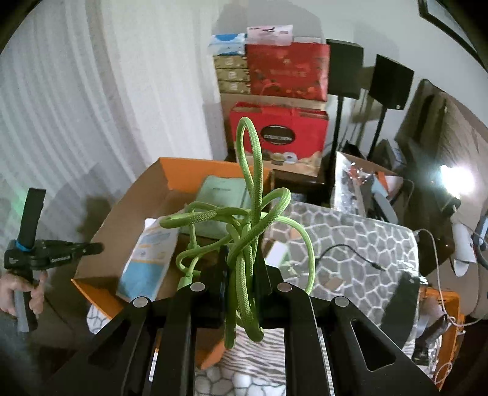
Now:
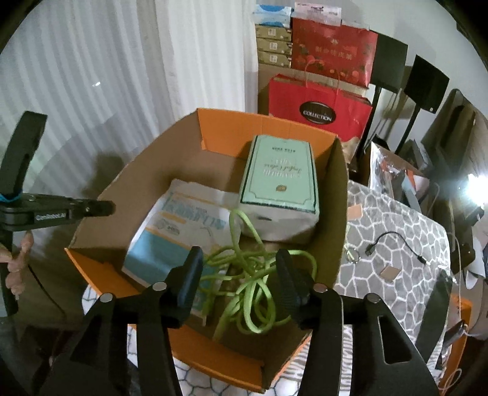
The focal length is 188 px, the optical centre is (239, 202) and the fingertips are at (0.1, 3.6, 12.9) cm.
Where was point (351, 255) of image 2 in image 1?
[294, 270]
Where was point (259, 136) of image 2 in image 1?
[208, 177]
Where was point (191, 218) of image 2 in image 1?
[166, 248]
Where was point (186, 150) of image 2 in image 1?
[157, 192]
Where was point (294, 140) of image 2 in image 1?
[234, 178]
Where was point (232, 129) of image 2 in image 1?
[189, 173]
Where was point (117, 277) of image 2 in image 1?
[113, 300]
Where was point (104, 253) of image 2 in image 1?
[101, 281]
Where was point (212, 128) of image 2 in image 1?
[174, 172]
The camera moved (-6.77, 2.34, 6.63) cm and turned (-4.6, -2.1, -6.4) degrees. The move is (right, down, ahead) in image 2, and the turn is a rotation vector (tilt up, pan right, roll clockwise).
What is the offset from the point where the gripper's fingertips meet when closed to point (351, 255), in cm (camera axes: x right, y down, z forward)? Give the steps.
In image 1: (294, 270)
Lens distortion: too large to triangulate
Depth ≈ 22.1 cm
Right of the camera ≈ 15.6 cm
Down from the camera ≈ 7.4 cm
From the fingertips = (right, down, depth) − fingertips = (15.6, 7.4, 22.1) − (0.1, 3.6, 12.9) = (15.5, 3.8, 9.2) cm
Between the fingers? no
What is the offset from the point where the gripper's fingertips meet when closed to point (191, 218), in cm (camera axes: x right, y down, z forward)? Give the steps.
In image 1: (166, 248)
Lens distortion: too large to triangulate
Depth ≈ 25.8 cm
Right of the camera ≈ -6.7 cm
Down from the camera ≈ 2.3 cm
From the fingertips = (right, down, depth) − fingertips = (-6.7, 2.3, 25.8) − (0.1, 3.6, 12.9) = (-6.8, -1.3, 12.9) cm
Between the fingers? no
